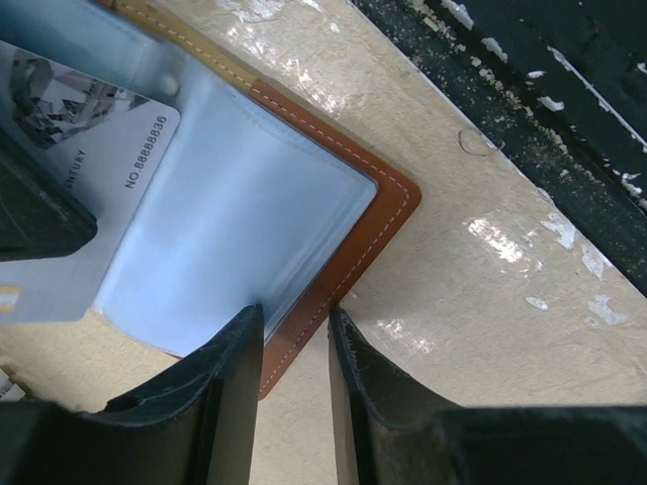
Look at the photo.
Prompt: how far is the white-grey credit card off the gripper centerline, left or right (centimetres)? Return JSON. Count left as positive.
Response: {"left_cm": 5.3}

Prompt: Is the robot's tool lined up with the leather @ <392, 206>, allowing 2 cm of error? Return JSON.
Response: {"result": false}

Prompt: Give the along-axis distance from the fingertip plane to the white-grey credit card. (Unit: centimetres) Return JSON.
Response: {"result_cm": 2.0}

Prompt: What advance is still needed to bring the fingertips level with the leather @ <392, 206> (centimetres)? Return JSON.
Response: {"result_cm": 1.6}

